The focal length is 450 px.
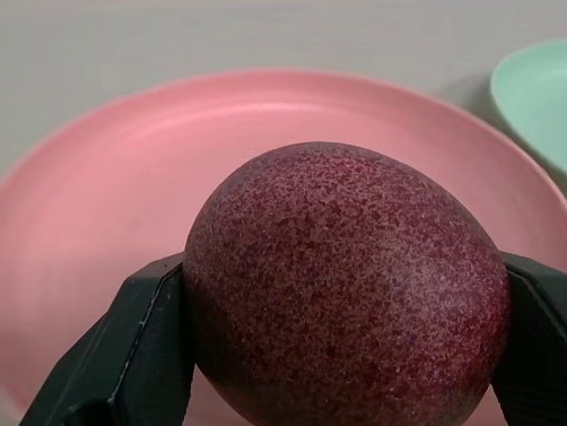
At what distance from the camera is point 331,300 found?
0.07 metres

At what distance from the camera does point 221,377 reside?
0.250 feet

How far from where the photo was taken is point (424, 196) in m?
0.08

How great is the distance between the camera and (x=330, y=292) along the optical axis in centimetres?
6.9

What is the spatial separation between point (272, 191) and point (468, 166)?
0.14 m

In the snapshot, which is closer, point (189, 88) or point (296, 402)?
point (296, 402)

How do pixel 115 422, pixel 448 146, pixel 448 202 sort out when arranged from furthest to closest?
1. pixel 448 146
2. pixel 448 202
3. pixel 115 422

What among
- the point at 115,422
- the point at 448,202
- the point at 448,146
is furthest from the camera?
the point at 448,146

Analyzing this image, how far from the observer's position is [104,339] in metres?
0.07

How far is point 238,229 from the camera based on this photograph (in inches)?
3.01

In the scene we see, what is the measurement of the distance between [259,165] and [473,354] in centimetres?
4.9

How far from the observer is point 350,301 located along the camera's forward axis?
0.07m

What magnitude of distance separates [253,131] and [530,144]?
0.13m

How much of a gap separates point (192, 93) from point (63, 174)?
75 millimetres

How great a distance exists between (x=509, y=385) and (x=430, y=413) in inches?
0.76

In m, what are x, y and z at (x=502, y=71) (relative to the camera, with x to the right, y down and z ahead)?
(0.118, -0.076, 0.237)

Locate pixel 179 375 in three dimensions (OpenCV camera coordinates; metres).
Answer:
(-0.019, 0.029, 0.079)

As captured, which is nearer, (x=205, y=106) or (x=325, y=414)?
(x=325, y=414)

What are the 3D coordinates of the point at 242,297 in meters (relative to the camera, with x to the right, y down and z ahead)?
(-0.007, 0.014, 0.073)

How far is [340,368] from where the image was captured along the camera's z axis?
66 mm

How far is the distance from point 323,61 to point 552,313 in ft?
0.80

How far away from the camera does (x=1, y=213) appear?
0.16m

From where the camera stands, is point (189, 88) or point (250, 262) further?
point (189, 88)
